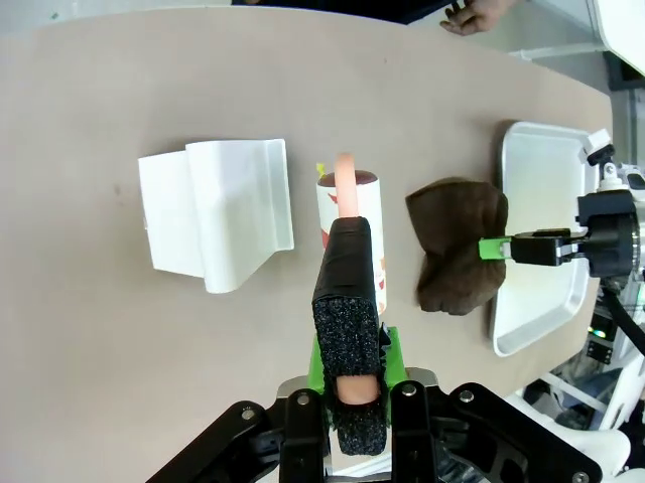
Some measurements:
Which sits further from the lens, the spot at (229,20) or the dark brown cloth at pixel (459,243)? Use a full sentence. Checking the dark brown cloth at pixel (459,243) against the spot at (229,20), the farther from the camera turns out to be the dark brown cloth at pixel (459,243).
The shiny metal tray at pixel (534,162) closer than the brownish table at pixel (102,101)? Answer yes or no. no
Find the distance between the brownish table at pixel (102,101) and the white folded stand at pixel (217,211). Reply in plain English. Straight-line distance, the brownish table at pixel (102,101) to the white folded stand at pixel (217,211): 16.7 centimeters.
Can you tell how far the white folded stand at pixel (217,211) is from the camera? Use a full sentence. The estimated depth of the white folded stand at pixel (217,211) from the camera is 24.2 centimeters.
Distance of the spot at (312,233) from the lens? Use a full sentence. Relative to the camera, the spot at (312,233) sits at a depth of 37.9 centimeters.
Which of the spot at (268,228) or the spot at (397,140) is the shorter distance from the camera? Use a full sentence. Between the spot at (268,228) and the spot at (397,140), the one more in the foreground is the spot at (268,228).
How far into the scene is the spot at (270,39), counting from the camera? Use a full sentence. Measured from the camera, the spot at (270,39) is 30.7 centimeters away.
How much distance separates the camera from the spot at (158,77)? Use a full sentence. Judging by eye, the spot at (158,77) is 27.6 centimeters from the camera.
